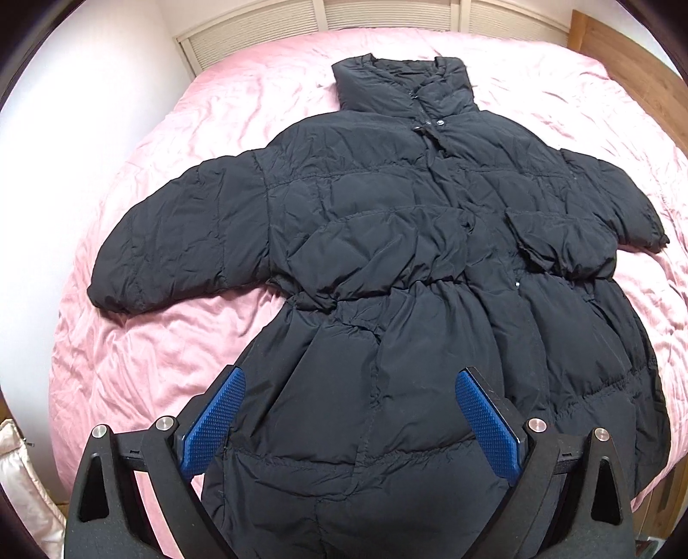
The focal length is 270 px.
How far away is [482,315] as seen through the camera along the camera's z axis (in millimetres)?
214

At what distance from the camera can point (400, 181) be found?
0.296 m

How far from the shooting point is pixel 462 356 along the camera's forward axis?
0.191m

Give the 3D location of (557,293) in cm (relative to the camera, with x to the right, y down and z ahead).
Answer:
(21.8, 0.3, 21.3)

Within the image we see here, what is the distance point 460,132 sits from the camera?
0.323 m

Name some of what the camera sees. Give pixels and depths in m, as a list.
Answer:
- bed (142, 352): 0.267 m
- large black puffer coat (387, 240): 0.249 m

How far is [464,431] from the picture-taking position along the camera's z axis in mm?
160

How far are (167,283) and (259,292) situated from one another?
0.121 m

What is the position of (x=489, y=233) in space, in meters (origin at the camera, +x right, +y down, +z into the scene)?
(0.153, -0.063, 0.254)

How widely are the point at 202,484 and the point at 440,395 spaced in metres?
0.264

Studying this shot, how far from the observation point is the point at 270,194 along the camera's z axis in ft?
0.983

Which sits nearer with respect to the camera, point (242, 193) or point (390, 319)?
point (390, 319)

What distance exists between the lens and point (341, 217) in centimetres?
27.6

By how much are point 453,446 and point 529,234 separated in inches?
9.24

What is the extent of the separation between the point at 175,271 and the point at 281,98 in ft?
1.551

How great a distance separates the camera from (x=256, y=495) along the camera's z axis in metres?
0.175

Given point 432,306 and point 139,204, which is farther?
point 139,204

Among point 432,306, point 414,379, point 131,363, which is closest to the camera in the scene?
point 414,379
